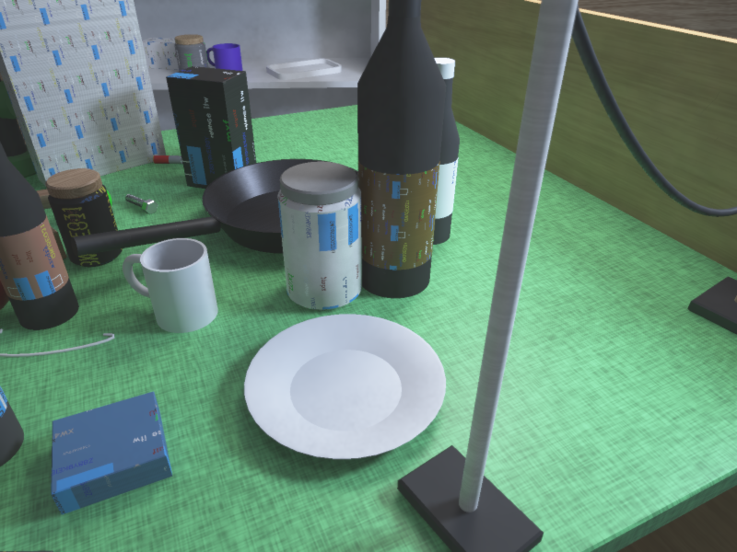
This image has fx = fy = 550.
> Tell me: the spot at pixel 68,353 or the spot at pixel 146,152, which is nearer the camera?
Going with the spot at pixel 68,353.
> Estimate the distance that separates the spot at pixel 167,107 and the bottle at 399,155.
Around 158.3 centimeters, point to point.
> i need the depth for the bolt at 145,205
Approximately 79.7 centimeters.
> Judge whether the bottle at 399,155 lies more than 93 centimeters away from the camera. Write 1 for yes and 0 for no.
0
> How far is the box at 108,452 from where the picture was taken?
Somewhere near 42.3 centimeters.
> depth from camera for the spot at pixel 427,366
Its depth is about 52.0 centimeters.
